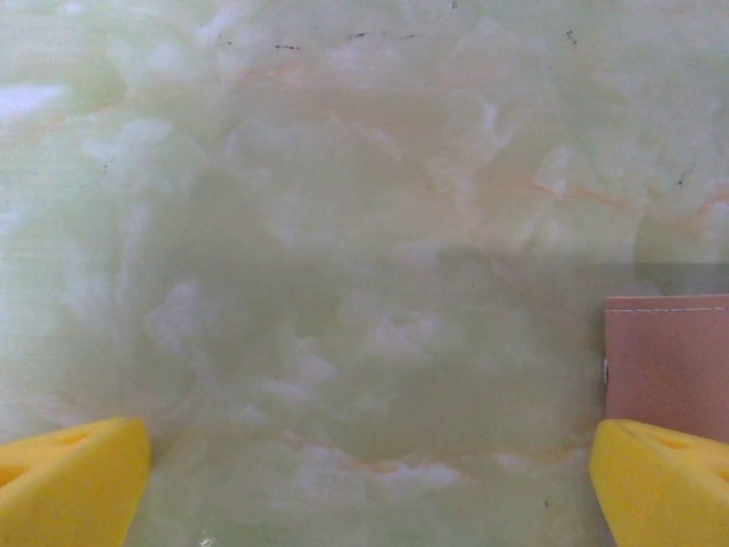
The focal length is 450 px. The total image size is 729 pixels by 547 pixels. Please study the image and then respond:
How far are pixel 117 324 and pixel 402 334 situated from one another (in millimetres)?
62

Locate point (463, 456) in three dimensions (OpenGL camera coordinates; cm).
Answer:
(2.2, -4.0, -9.8)

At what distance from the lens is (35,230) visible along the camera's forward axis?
0.320 ft

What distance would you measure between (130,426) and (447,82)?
0.330 feet

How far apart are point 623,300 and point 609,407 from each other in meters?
0.023

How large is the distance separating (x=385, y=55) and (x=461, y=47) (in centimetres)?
1.8

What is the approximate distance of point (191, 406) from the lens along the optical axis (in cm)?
9.6

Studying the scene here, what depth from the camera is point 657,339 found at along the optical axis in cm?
9.1

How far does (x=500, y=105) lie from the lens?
10.4 cm

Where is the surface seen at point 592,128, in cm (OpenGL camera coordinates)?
(5.4, 3.4, -10.5)

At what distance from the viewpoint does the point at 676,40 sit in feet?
0.352

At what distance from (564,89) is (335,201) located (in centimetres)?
6.1

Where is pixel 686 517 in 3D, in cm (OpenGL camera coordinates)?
(4.7, -3.6, -6.5)

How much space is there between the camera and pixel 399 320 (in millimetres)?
99

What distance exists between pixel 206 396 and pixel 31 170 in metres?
0.064

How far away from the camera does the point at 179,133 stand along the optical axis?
0.100m

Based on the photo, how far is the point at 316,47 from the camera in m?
0.103

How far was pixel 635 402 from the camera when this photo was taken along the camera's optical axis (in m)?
0.091
